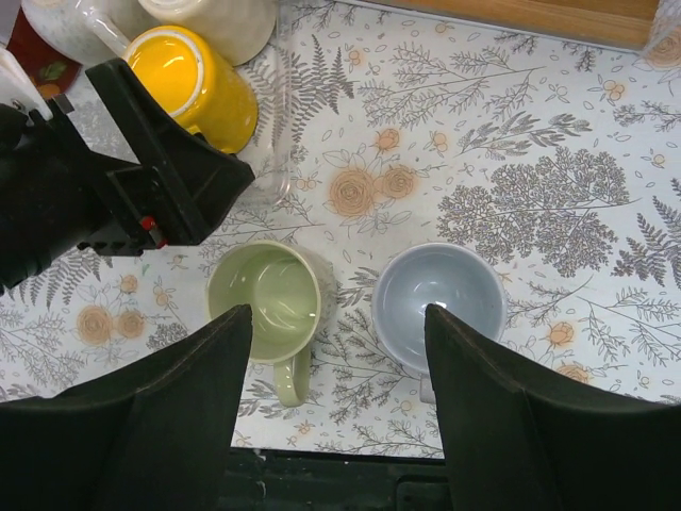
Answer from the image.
Checking alignment with the white speckled mug @ (90, 31): does the arm go left or right?
Left
How far to the left or right of where the gripper is pointing is the cream mug @ (237, 27)? (in cm) Round it. Write numbers in words.
Left by eight centimetres
What's the horizontal offset of the green mug @ (284, 281) from the tool tip in this view? (in cm) Round it. Write numbers in words.
Left by five centimetres
